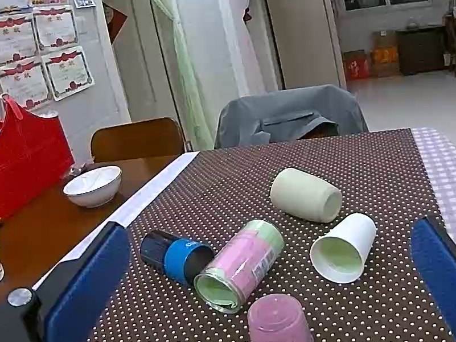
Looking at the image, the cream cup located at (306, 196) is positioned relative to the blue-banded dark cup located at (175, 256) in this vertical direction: up.
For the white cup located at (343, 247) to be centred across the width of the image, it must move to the left.
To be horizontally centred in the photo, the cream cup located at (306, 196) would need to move left.
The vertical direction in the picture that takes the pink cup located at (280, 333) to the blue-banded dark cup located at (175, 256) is up.
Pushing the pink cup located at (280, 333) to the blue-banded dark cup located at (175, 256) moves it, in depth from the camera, farther
